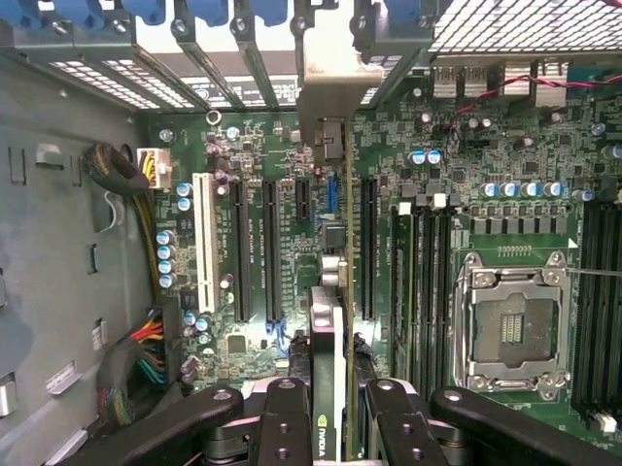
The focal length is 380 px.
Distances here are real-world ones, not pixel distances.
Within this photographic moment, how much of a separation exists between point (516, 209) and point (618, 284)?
0.083 m

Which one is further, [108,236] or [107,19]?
[108,236]

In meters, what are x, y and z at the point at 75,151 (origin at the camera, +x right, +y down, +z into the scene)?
(-0.109, -0.040, 0.175)

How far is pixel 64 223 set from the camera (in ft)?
0.548

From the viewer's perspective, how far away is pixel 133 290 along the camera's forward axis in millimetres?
227

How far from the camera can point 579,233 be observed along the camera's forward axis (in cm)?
24.5

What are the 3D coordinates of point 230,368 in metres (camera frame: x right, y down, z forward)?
(-0.053, 0.088, 0.255)

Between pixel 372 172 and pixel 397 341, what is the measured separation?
0.111 m

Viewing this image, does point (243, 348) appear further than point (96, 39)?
Yes

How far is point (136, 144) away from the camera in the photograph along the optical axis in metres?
0.234

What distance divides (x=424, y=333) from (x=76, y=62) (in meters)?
0.234

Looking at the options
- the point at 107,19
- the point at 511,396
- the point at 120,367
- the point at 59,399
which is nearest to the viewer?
the point at 107,19

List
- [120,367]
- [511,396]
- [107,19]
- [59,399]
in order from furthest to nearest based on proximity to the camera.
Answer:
1. [511,396]
2. [120,367]
3. [59,399]
4. [107,19]

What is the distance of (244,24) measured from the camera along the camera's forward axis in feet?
0.417

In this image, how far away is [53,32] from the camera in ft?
0.419

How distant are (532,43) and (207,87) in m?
0.162

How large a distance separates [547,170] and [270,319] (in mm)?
200

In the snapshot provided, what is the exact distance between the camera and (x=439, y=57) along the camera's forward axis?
20.1 centimetres

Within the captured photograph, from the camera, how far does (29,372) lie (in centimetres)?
14.4

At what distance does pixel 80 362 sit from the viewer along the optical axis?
0.576 feet

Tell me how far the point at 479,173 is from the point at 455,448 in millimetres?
191

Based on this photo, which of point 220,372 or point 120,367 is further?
point 220,372

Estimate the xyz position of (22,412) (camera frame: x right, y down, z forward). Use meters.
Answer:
(-0.107, 0.065, 0.140)
